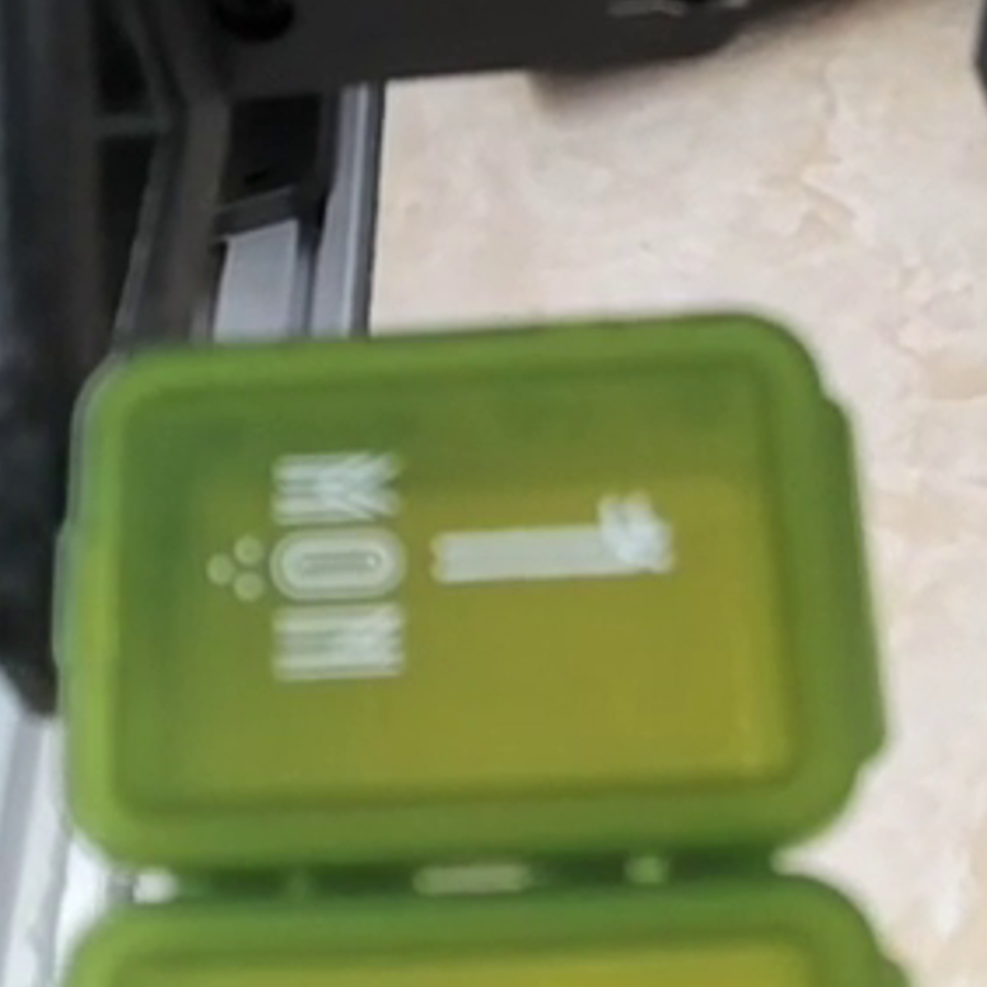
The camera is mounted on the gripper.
I'm curious how wide the lid near (505, 589) is. Use inches. Format: JSON -> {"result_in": 1.1}
How much does the lid near (505, 589) measure along its longest side, in inches? Format: JSON -> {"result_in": 1.6}
